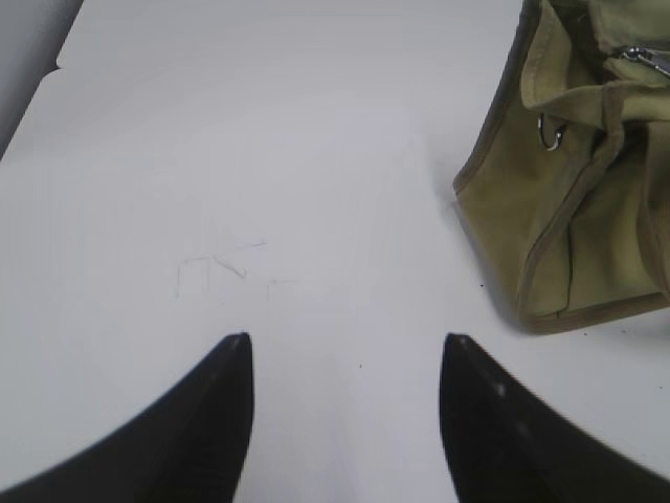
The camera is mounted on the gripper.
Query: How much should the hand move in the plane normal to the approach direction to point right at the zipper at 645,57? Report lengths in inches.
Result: It's 6.2 in to the right and 2.6 in up.
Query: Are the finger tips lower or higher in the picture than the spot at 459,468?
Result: The finger tips are higher in the picture.
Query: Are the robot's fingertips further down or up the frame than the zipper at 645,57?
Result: In the frame, the robot's fingertips appear further down.
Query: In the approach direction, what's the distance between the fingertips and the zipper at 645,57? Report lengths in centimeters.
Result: I'd say 18.6 cm.
